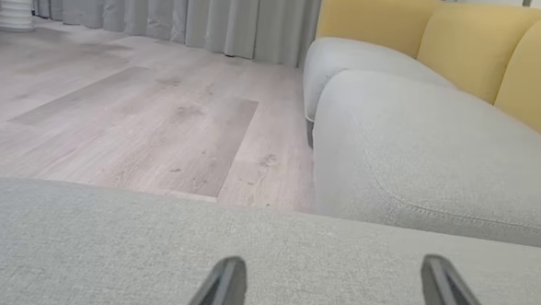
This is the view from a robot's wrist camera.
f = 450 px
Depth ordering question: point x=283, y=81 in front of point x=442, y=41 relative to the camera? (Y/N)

N

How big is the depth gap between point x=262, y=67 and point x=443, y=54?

1.14 m

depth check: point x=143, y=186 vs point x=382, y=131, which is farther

point x=143, y=186

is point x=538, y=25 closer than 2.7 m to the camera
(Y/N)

Y

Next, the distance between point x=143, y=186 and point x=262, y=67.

2.21 m

